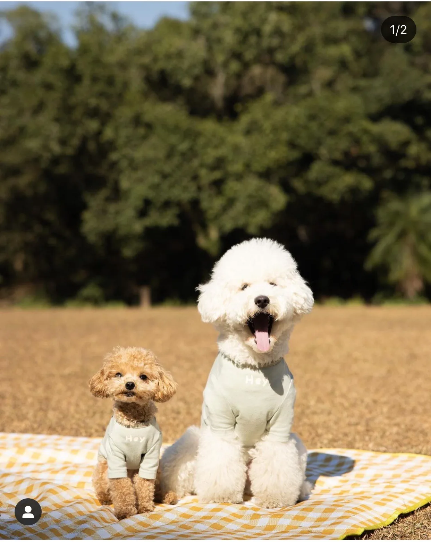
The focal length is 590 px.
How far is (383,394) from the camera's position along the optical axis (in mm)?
6137

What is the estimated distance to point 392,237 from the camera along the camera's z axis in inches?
647

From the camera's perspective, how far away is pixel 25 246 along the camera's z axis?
61.7 feet

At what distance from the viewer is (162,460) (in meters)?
3.39

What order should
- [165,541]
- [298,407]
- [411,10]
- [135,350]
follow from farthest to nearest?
[411,10] → [298,407] → [135,350] → [165,541]

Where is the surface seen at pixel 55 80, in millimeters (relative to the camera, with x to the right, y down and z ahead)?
(-4120, -4895, 15219)

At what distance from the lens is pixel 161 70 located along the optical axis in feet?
52.7

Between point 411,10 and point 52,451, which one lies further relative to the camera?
point 411,10

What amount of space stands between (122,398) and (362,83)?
1592 centimetres

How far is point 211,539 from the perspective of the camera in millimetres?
2574

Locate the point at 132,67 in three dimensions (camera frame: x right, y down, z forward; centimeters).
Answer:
(-234, -572, 1667)

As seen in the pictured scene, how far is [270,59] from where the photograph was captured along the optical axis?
16297mm

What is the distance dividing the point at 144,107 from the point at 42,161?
298cm

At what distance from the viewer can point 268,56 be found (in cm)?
1614

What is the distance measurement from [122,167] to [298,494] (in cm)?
1318

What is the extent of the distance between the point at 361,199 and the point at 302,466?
14.6 metres

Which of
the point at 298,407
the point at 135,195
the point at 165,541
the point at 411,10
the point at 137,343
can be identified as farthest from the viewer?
the point at 411,10

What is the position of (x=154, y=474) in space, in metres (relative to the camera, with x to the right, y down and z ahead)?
(-0.31, 1.06, 3.07)

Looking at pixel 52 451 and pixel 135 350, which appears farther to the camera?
pixel 52 451

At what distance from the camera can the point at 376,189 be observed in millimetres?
17766

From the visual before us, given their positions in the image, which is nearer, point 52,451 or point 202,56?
point 52,451

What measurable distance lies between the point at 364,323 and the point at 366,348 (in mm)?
3185

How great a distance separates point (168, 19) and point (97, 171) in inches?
191
